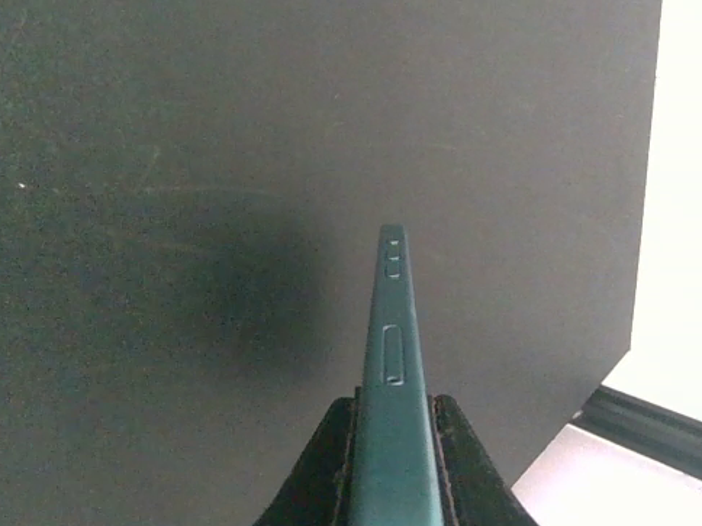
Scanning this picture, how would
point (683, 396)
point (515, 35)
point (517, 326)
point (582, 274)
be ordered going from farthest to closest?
1. point (683, 396)
2. point (582, 274)
3. point (517, 326)
4. point (515, 35)

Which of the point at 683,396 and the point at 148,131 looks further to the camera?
the point at 683,396

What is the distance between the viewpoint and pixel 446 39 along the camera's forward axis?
199 millimetres

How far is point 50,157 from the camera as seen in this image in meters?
0.119

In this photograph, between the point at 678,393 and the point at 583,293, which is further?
the point at 678,393

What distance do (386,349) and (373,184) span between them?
3.89 inches

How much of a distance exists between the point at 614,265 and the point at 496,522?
351mm

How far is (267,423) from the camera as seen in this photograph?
0.177 metres

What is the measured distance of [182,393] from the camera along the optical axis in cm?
15.2

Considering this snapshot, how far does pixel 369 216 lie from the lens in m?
0.190

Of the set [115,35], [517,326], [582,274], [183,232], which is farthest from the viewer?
[582,274]

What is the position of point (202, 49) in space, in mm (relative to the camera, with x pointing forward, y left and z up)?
(136, 36, 52)

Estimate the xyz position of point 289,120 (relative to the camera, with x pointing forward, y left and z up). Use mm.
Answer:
(159, 17, 40)

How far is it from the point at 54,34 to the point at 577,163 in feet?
0.851

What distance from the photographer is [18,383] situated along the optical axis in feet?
0.411

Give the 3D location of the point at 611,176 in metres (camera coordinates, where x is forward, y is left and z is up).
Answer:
(0.335, -0.158, 0.053)

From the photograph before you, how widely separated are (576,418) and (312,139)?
0.374 meters

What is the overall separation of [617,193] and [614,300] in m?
0.081

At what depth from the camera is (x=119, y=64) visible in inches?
4.87

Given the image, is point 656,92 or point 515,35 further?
point 656,92

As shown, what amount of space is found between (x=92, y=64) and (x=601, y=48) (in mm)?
263

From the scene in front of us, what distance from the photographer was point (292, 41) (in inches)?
6.04

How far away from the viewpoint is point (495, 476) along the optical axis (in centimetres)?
7.0
